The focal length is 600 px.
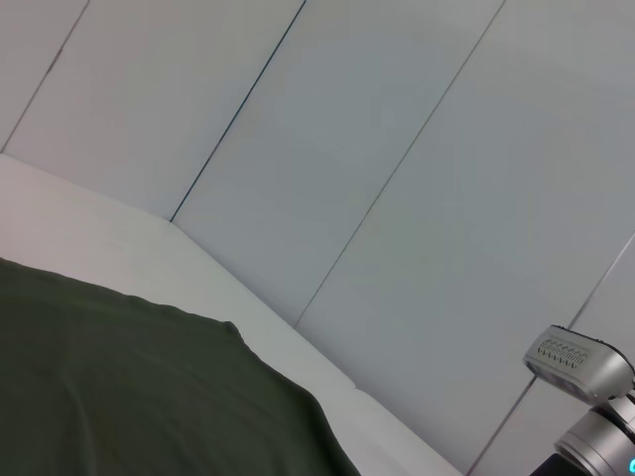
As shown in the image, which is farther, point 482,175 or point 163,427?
point 482,175

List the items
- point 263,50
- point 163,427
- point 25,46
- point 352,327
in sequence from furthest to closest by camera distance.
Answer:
point 263,50, point 352,327, point 25,46, point 163,427

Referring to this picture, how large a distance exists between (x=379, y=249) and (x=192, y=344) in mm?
465

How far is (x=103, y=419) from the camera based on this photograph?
448 millimetres

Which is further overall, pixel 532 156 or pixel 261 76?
pixel 261 76

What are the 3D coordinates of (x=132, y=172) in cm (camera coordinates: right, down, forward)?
(-34.1, -13.4, 115.9)

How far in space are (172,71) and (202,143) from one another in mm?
177

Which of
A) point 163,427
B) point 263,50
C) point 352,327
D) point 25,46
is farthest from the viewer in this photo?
point 263,50

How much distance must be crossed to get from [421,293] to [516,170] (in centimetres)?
25.2

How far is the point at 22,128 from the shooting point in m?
0.97

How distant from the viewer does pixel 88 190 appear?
3.599ft

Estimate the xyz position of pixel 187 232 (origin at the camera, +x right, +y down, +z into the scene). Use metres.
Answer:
(-0.260, -0.020, 1.271)

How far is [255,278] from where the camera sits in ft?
3.88

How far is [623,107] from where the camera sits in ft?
3.05

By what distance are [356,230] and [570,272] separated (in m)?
0.36

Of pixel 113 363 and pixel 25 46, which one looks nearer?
pixel 113 363

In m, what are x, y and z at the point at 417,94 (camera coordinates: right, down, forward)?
(0.193, -0.269, 1.103)

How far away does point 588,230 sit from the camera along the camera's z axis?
91.2 centimetres

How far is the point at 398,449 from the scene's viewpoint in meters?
0.81

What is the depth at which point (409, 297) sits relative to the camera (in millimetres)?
1022

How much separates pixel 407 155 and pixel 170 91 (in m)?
0.45

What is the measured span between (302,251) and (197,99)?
36.1cm

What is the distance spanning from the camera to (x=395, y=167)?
1.09 meters
